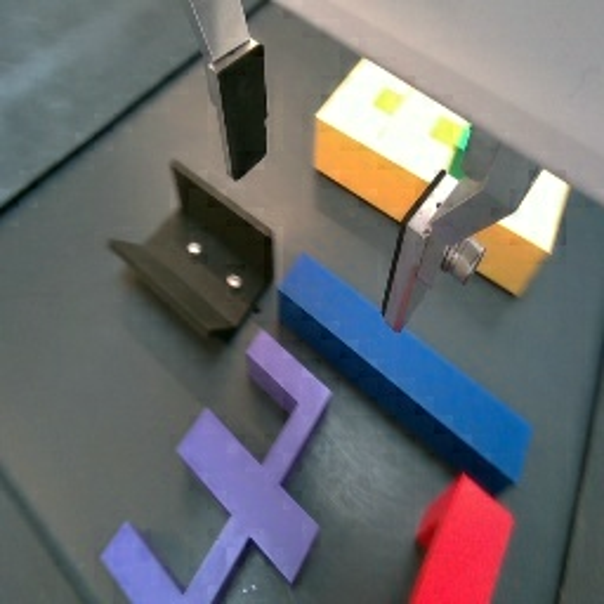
Prompt: Which one is more distant from the lens: the surface at (522, 390) or the surface at (279, 237)?
Response: The surface at (279, 237) lies farther out.

Prompt: Which one is more distant from the lens: the surface at (109, 319) or the surface at (399, 340)?
Response: The surface at (109, 319) lies farther out.

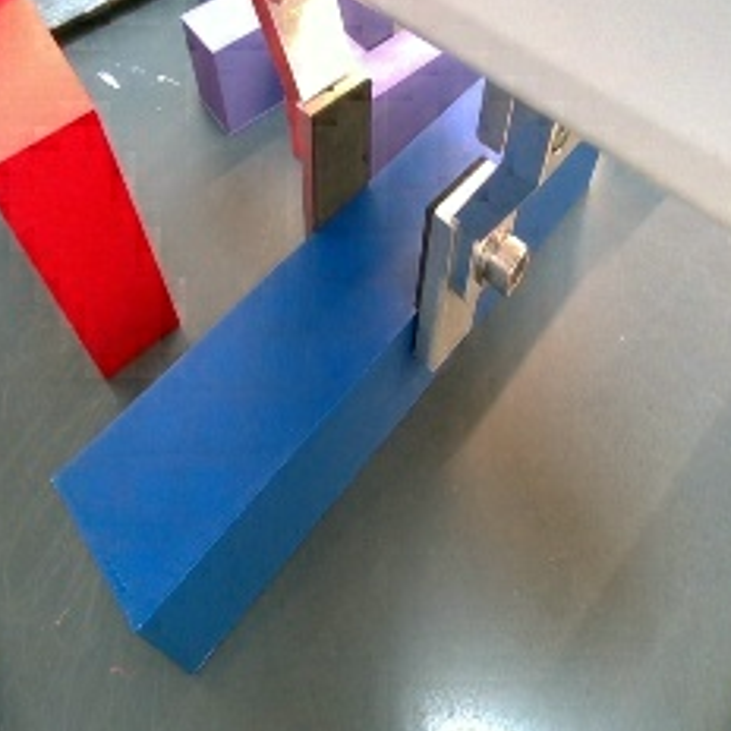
Prompt: Which one is more distant from the lens: the surface at (124, 701) or the surface at (663, 278)?
Response: The surface at (663, 278) lies farther out.

Prompt: Which one is more distant from the lens: the surface at (162, 603) or the surface at (417, 562)?
Response: The surface at (417, 562) lies farther out.

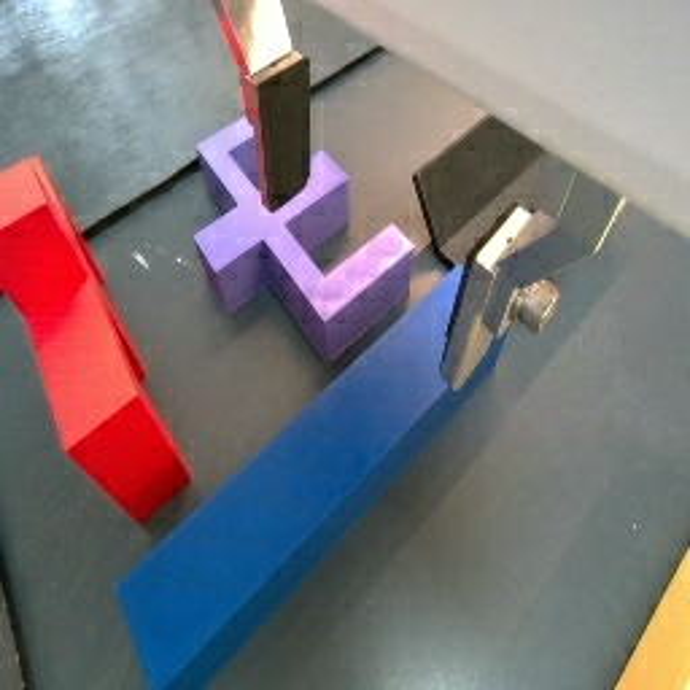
Prompt: Which one is more distant from the lens: the surface at (44, 586) or the surface at (470, 106)?
Response: The surface at (470, 106) lies farther out.

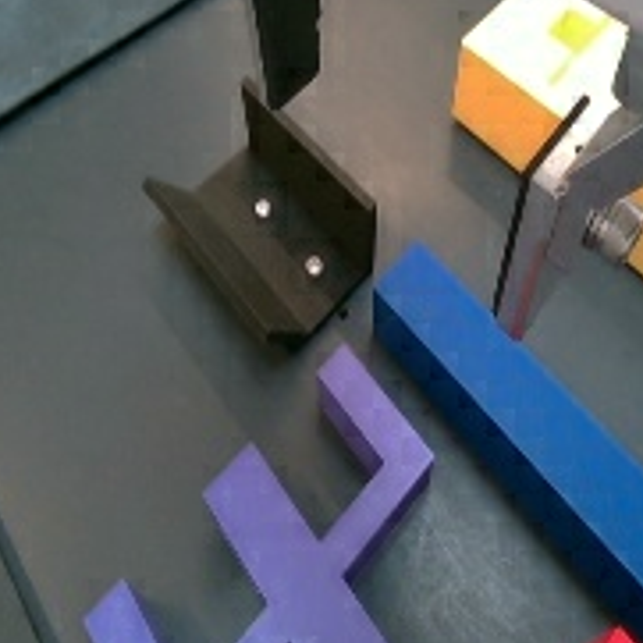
Prompt: Which one is more distant from the lens: the surface at (463, 470) or the surface at (211, 90)?
Response: The surface at (211, 90) lies farther out.

